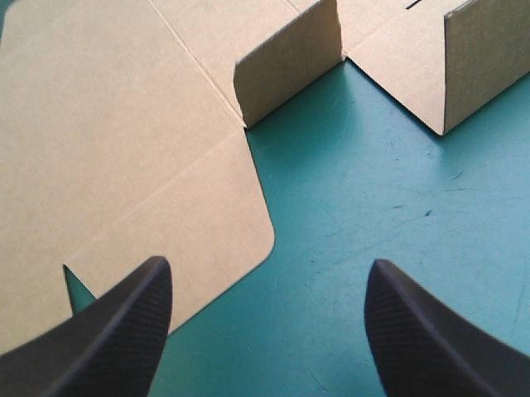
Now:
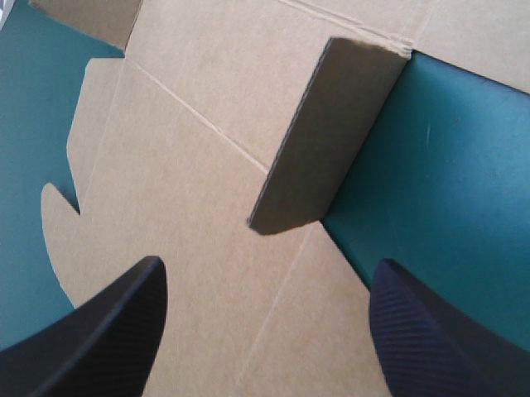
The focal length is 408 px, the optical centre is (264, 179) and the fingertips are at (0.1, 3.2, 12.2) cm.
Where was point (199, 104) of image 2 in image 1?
[181, 29]
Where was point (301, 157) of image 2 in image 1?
[279, 51]
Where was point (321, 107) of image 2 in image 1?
[305, 29]
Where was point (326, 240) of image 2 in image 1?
[243, 145]
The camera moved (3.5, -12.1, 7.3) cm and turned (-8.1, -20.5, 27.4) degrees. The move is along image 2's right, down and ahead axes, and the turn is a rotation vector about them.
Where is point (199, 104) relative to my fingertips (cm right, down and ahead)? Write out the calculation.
Same point in image 1: (181, 29)
Lens distortion: small
Without the rotation = (181, 29) rotated by (8.1, 20.5, -27.4) degrees = (248, -8)
Parallax in y = -8 − 104 = -112 px
Pixels from centre = -8 − 179 = -187 px
Depth = (focal length × move down − pixels from centre × move ahead) / parallax = (408 × (-12.1) − (-187) × 7.3) / (-112) = (-4936.8 − (-1365.1)) / (-112) = -3571.7 / (-112) = 31.9 cm
Right of the camera = (x − centre x) × depth / focal length = (199 − 264) × 31.9 / 408 = -5.1 cm
Down from the camera = (y − centre y) × depth / focal length = (104 − 179) × 31.9 / 408 = -5.9 cm
Offset = (right, down, depth) − fingertips = (-5.1, -5.9, 31.9) − (0.1, 3.2, 12.2) = (-5.2, -9.1, 19.7) cm
Would closing now pinch that exact spot? no
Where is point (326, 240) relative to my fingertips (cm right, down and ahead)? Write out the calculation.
Same point in image 1: (243, 145)
Lens distortion: small
Without the rotation = (243, 145) rotated by (8.1, 20.5, -27.4) degrees = (360, 63)
Parallax in y = 63 − 240 = -177 px
Pixels from centre = 63 − 179 = -116 px
Depth = (focal length × move down − pixels from centre × move ahead) / parallax = (408 × (-12.1) − (-116) × 7.3) / (-177) = (-4936.8 − (-846.8)) / (-177) = -4090 / (-177) = 23.1 cm
Right of the camera = (x − centre x) × depth / focal length = (326 − 264) × 23.1 / 408 = 3.5 cm
Down from the camera = (y − centre y) × depth / focal length = (240 − 179) × 23.1 / 408 = 3.5 cm
Offset = (right, down, depth) − fingertips = (3.5, 3.5, 23.1) − (0.1, 3.2, 12.2) = (3.4, 0.3, 10.9) cm
Would closing now pinch that exact spot? no
